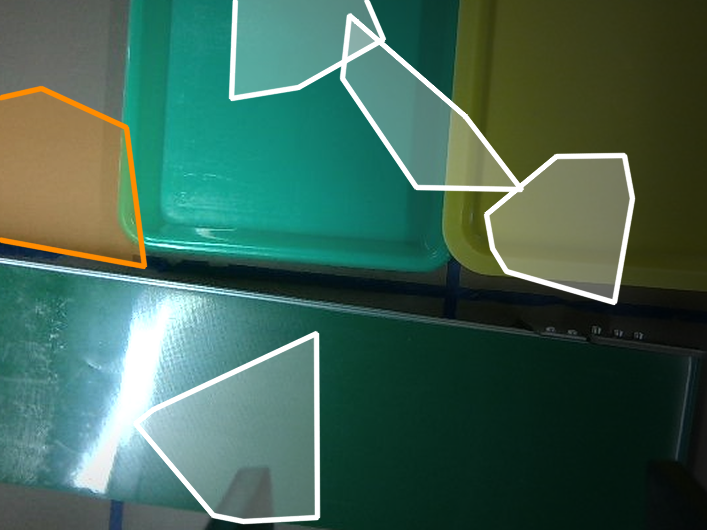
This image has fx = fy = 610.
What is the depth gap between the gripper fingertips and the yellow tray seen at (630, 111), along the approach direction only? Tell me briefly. 12.8 in or so.
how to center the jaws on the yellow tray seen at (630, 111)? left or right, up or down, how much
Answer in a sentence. Correction is 6.2 in right and 5.5 in up.
